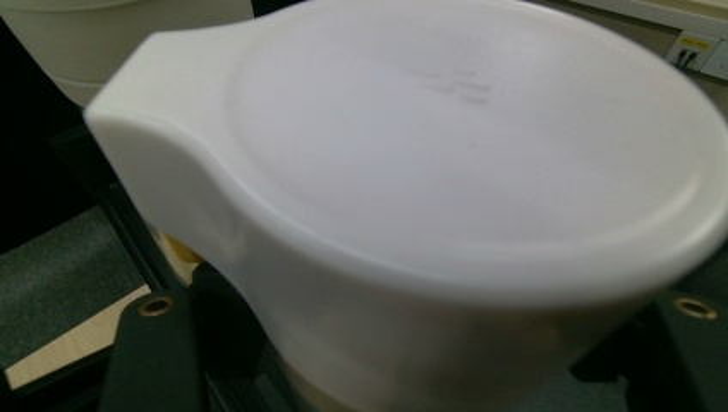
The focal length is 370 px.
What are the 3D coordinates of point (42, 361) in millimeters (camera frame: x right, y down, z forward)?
(-389, 189, 449)

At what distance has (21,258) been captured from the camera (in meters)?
1.291

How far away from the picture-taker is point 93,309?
1.179 meters

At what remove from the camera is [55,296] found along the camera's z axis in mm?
1205

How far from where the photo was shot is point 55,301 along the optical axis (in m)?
1.193

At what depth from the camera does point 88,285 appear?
1.235 m

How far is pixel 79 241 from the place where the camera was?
4.436 ft

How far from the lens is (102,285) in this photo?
48.72 inches

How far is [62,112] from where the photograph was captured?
1.077 m

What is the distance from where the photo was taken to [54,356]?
45.4cm
